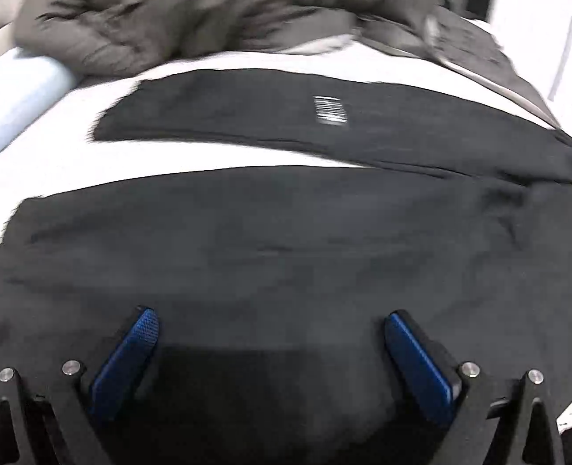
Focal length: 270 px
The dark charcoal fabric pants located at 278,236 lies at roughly 151 mm from the camera.
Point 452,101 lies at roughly 336 mm from the camera.
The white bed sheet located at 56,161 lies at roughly 235 mm from the camera.
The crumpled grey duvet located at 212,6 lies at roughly 374 mm from the camera.
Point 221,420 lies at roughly 90 mm from the camera.
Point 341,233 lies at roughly 154 mm from the camera.
